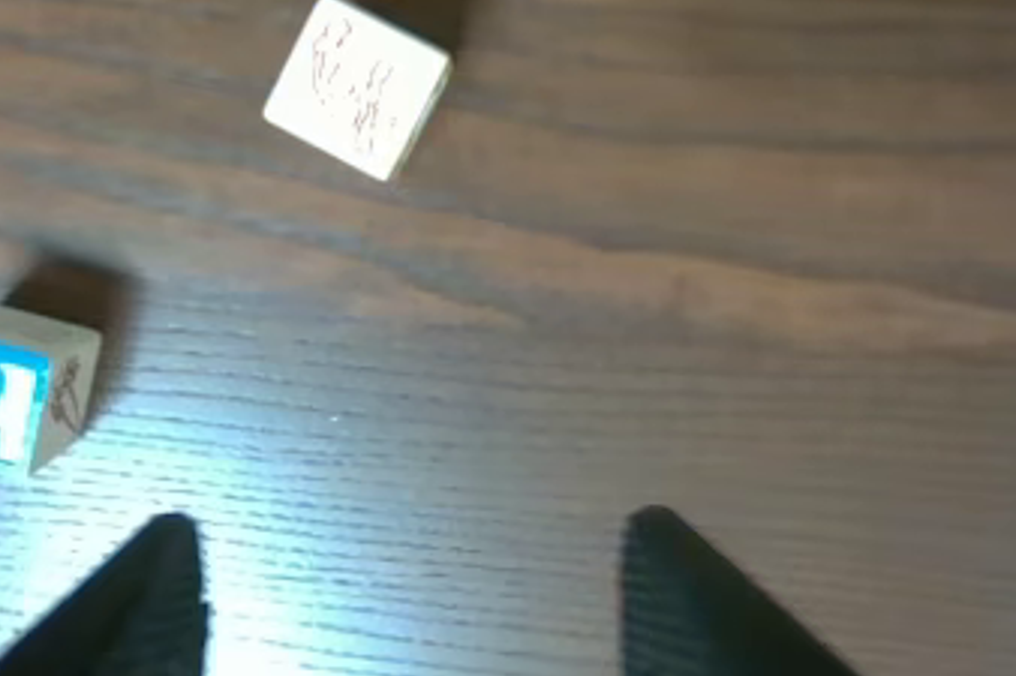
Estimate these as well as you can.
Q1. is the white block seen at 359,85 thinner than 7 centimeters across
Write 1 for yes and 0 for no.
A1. 1

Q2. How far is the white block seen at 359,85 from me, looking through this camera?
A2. Approx. 20.5 centimeters

